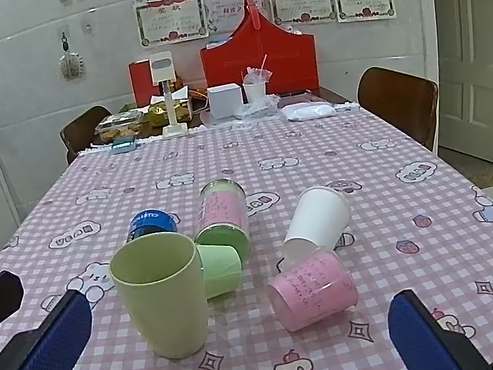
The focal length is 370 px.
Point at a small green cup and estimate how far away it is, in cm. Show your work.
Position in the image: (220, 272)
Opposite edges: (217, 245), (227, 293)
Apparent size = √((227 - 217)² + (293 - 245)²) = 49 px
Physical size ≈ 5.3 cm
Distance = focal length · physical size / apparent size = 370 · 5.3 / 49 = 40.0 cm
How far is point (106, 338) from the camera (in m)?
0.364
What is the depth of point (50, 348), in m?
0.082
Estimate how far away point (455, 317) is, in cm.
31.1
